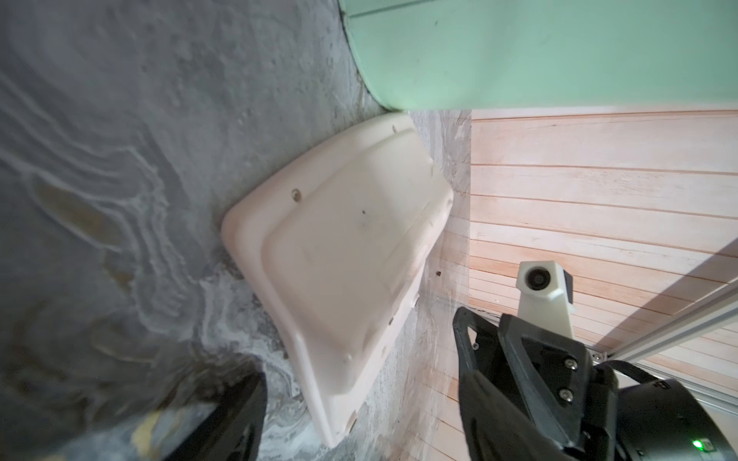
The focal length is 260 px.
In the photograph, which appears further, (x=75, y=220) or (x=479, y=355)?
(x=479, y=355)

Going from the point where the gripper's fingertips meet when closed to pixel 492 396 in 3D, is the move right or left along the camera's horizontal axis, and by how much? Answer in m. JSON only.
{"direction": "right", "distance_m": 0.039}

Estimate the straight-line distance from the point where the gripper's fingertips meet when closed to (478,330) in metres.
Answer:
0.144

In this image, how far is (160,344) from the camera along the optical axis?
65 millimetres

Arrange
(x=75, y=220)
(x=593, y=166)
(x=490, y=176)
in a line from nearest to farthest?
(x=75, y=220)
(x=593, y=166)
(x=490, y=176)

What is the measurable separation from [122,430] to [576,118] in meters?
0.417

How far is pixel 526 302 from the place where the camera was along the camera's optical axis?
0.776ft

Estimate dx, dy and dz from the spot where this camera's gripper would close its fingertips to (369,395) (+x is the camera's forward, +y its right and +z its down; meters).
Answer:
(0.103, 0.005, 0.064)

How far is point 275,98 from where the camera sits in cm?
7.8

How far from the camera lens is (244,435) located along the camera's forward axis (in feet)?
0.252

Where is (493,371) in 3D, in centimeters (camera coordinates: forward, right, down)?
(20.4, 10.4, 10.1)

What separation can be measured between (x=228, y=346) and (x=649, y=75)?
14.5 centimetres

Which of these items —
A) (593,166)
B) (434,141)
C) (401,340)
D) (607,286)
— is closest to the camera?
(434,141)

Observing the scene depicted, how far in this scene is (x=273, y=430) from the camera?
0.109 metres

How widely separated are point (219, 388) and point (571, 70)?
0.143 meters

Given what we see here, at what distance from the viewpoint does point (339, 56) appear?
9.7 centimetres

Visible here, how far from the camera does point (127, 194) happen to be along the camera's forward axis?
0.053 m

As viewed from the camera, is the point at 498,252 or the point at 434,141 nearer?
the point at 434,141

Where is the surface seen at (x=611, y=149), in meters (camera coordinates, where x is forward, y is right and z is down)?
(0.308, 0.298, -0.097)

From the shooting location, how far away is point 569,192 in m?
0.382

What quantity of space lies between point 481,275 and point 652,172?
1.344 feet

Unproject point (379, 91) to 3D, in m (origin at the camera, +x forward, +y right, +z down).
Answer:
(0.115, 0.008, -0.060)

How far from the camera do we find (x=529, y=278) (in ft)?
0.781

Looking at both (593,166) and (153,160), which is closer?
(153,160)

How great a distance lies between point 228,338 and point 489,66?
0.118 m

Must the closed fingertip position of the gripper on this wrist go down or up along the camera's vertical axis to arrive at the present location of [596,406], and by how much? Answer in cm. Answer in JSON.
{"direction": "down", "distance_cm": 5.5}

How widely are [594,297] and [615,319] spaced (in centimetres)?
9.8
